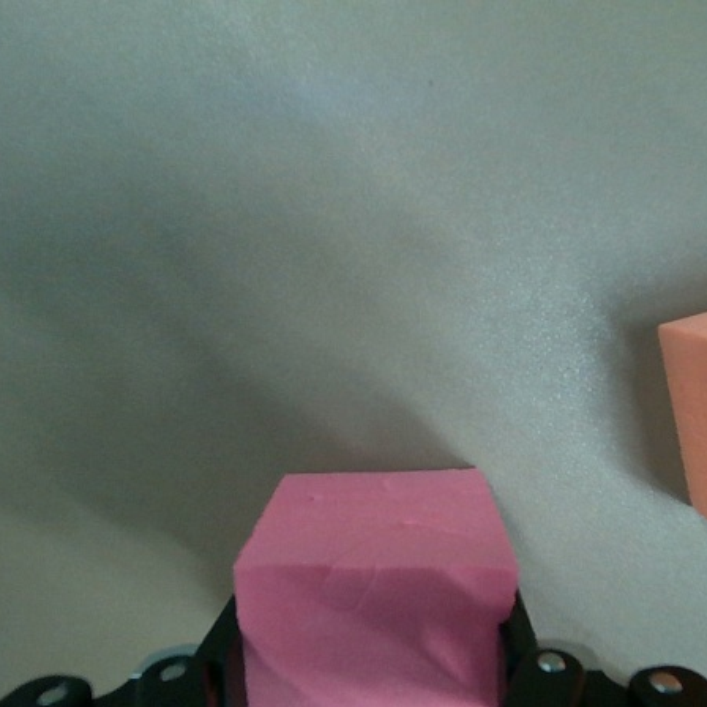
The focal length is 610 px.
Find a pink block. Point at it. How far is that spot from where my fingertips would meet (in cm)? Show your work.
Where the fingertips would meet: pixel (378, 603), depth ≈ 16.4 cm
Pink block: pixel (377, 576), depth ≈ 12.6 cm
Forward = object depth − fingertip depth = 12.6 − 16.4 = -3.8 cm
Right of the fingertips ≈ 0.2 cm
Down from the fingertips ≈ -1.9 cm
Distance = √(forward² + right² + down²) = √((-3.8)² + 0.2² + (-1.9)²) = 4.3 cm
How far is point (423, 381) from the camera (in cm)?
17.9
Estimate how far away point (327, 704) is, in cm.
13.2
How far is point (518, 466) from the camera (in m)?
0.18
